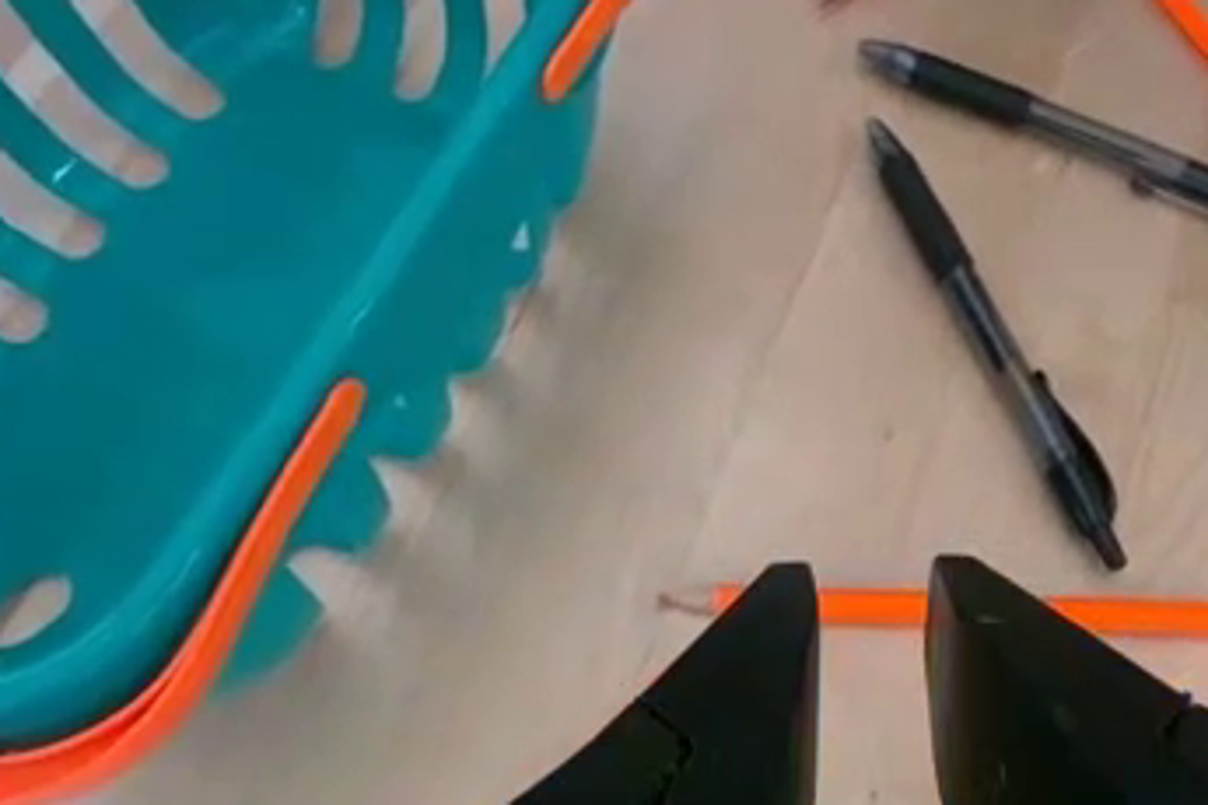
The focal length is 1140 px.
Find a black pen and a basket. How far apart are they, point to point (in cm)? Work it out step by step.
Black pen: at (1069, 460), depth ≈ 28.5 cm
Basket: at (96, 187), depth ≈ 30.3 cm
Difference across the image ≈ 26.6 cm
Depth difference = 30.3 − 28.5 = 1.8 cm
Distance = √(difference across the image² + depth difference²) = √(26.6² + 1.8²) = 26.7 cm
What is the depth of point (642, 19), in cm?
34.2
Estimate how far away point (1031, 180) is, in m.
0.326
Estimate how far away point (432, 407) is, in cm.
25.6
